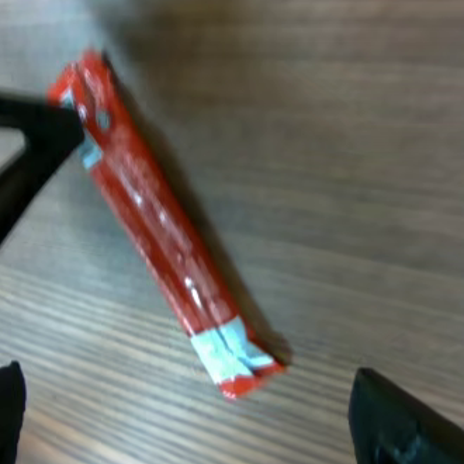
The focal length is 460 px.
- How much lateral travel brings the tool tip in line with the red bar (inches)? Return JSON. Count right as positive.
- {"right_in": -0.4}
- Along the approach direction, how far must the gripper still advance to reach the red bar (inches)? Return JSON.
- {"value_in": 3.7}
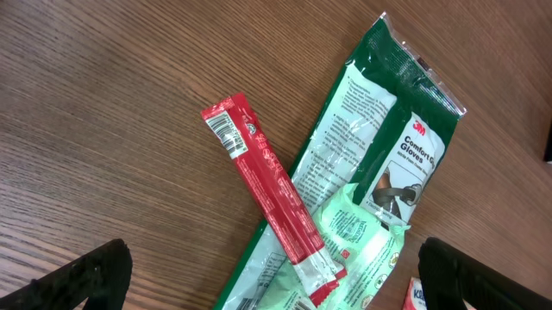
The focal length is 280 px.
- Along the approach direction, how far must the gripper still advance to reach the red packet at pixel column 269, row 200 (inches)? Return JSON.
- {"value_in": 3.4}
